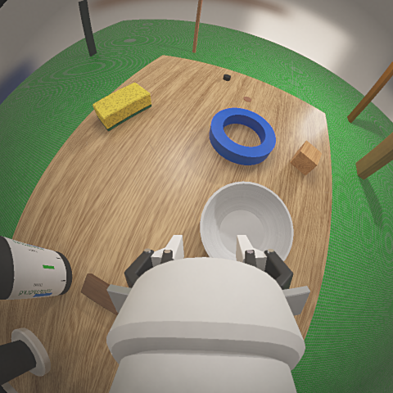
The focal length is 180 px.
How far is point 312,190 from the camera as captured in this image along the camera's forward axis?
26.6 centimetres

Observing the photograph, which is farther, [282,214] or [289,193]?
[289,193]

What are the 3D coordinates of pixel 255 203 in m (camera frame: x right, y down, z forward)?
(0.081, 0.010, 0.236)

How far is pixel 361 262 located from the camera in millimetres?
959

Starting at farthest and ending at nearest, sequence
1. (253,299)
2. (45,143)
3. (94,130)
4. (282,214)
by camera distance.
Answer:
(45,143)
(94,130)
(282,214)
(253,299)

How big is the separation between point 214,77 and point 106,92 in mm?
1706

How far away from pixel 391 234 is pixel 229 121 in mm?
2353

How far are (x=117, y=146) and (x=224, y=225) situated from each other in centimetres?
21.8

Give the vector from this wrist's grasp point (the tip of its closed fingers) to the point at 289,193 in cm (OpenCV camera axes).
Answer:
(14.2, -4.9, 11.0)

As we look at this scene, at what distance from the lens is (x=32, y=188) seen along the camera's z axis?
103.6 centimetres

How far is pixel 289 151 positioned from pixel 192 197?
20.6cm

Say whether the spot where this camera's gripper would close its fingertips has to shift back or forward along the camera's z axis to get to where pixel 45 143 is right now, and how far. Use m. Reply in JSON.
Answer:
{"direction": "forward", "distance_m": 1.059}

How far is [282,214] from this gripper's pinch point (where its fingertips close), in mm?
124

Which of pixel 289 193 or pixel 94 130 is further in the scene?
pixel 94 130

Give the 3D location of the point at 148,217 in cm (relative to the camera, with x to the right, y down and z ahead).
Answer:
(-6.5, 2.8, 23.2)

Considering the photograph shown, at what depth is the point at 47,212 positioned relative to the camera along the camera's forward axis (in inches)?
8.70

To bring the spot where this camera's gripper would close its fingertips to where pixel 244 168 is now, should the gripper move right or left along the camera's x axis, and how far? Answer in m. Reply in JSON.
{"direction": "right", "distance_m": 0.065}

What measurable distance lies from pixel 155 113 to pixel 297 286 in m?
0.382

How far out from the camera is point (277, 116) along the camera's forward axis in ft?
1.092

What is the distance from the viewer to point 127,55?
1875 mm

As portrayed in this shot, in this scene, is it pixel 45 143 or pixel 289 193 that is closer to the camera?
pixel 289 193

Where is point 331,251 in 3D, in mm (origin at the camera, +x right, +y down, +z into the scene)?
(1004, 420, 998)

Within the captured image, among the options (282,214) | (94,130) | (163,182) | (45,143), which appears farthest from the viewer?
(45,143)

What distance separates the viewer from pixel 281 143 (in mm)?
301

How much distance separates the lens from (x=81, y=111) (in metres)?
1.367

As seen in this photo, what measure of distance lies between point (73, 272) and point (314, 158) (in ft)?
1.365

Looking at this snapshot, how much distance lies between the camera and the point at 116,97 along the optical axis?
27.8cm
